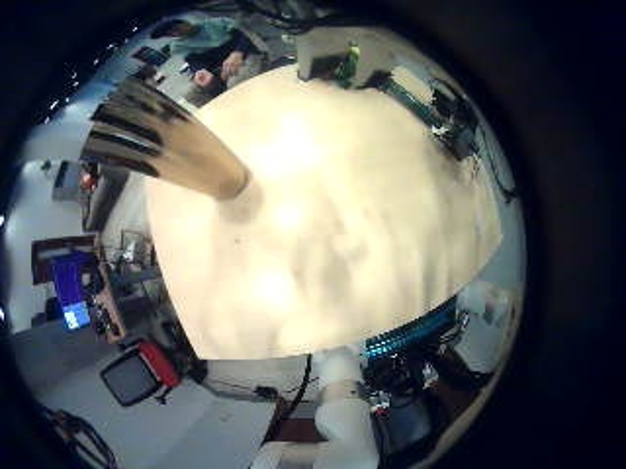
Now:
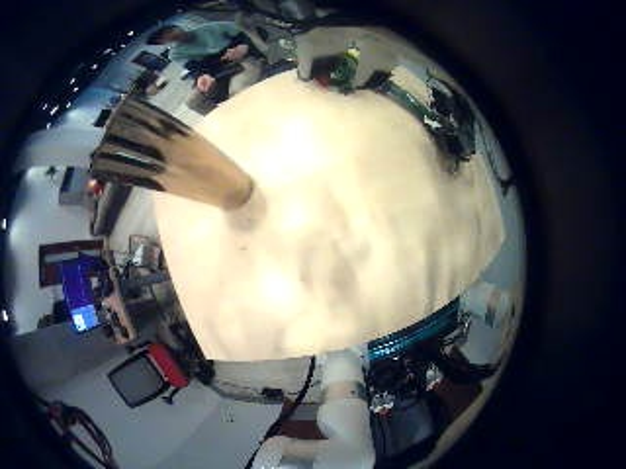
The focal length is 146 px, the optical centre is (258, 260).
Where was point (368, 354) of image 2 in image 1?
[366, 352]
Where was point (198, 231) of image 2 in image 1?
[192, 224]
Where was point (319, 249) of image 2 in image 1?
[316, 244]
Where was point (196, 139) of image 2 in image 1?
[196, 125]
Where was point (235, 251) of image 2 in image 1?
[229, 243]
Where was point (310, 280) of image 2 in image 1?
[305, 276]
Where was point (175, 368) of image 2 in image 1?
[167, 367]
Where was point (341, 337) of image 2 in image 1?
[336, 335]
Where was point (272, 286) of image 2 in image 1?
[267, 281]
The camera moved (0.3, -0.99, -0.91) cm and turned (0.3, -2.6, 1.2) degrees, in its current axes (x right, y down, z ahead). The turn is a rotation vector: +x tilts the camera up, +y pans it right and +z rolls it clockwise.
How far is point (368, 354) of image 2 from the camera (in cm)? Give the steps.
Same point in image 1: (366, 352)
Lens distortion: too large to triangulate
Estimated depth ≈ 28.3 cm
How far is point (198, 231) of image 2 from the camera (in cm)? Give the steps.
Same point in image 1: (192, 224)
Lens distortion: small
Corrected for the turn = (192, 224) rotated by (-0.3, 2.6, -1.2) degrees = (199, 227)
Shift in y = 227 - 231 = -4 px, too small to triangulate
Estimated depth ≈ 37.9 cm
